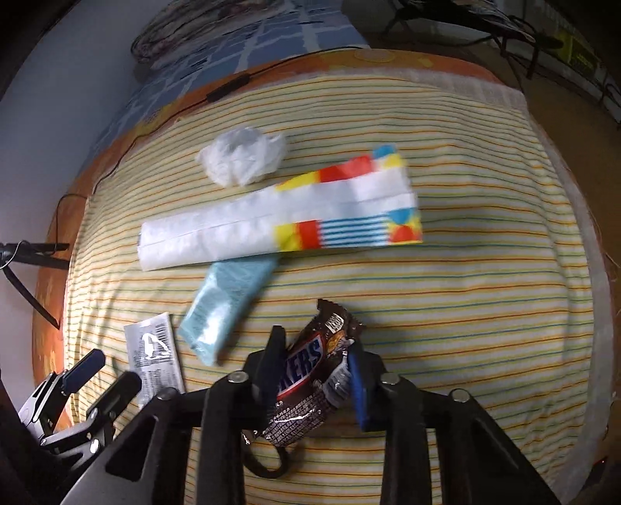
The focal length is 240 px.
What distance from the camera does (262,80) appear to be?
24.7cm

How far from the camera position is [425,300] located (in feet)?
0.39

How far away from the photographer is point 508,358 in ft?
0.32

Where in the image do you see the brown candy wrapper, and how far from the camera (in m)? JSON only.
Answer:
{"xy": [311, 384], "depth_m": 0.100}

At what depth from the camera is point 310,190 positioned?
110 mm

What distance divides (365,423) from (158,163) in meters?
0.29

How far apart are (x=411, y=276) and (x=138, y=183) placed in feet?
0.94

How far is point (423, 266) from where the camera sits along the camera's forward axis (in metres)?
0.12

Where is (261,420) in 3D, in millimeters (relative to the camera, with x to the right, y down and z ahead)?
(-17, 49, 65)

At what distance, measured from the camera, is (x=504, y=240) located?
0.385 feet

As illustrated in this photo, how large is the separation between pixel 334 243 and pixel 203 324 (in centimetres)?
9.5

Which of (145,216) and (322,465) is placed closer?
(322,465)

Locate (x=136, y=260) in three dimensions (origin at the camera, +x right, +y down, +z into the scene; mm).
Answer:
(-159, -8, 172)

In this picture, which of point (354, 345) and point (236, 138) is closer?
point (354, 345)

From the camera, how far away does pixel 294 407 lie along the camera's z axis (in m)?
0.10

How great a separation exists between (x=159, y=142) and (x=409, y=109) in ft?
0.91

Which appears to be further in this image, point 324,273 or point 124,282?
point 124,282

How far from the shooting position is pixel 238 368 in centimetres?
12.9
